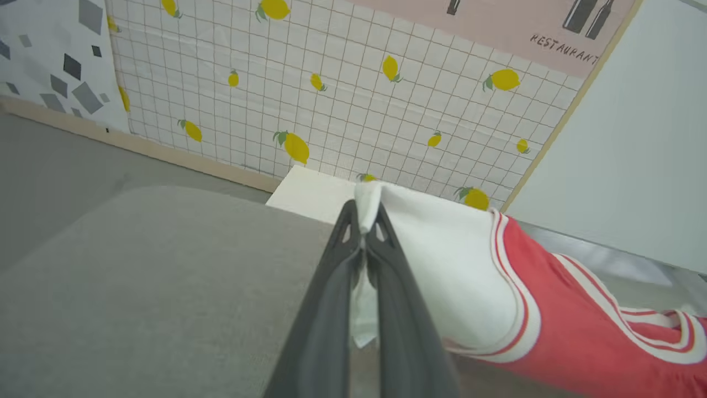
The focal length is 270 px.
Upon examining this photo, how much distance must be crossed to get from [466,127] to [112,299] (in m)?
0.766

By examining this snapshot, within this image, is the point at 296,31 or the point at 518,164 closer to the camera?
the point at 296,31

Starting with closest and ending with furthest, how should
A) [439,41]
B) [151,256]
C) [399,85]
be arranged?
[151,256] → [439,41] → [399,85]

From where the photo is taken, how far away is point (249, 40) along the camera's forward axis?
67.8 centimetres

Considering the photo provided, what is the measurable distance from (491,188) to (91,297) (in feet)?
2.887

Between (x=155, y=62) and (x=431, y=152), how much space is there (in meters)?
0.825

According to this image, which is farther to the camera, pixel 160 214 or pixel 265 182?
pixel 265 182

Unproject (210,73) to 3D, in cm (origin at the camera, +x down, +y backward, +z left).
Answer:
(-31.6, -73.6, 39.7)

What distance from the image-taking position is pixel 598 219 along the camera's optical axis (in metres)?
1.024

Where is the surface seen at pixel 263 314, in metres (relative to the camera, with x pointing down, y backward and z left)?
(0.113, -0.235, 0.079)

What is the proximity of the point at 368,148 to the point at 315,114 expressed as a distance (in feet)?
0.597

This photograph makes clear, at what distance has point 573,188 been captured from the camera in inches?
38.12

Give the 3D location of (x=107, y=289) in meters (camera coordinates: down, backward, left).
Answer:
(0.090, -0.223, 0.213)

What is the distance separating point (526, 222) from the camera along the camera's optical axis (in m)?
1.067

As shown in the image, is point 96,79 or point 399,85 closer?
point 399,85

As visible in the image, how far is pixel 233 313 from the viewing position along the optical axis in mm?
229

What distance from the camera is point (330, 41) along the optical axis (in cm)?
65.6

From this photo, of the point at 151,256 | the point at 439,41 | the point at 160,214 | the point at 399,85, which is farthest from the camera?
the point at 399,85

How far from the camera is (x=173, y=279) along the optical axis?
0.244 metres

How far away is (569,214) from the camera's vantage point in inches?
40.46

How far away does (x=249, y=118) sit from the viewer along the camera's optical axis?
79.4 centimetres

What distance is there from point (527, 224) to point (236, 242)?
1126 millimetres

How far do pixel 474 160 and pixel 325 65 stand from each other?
19.24 inches
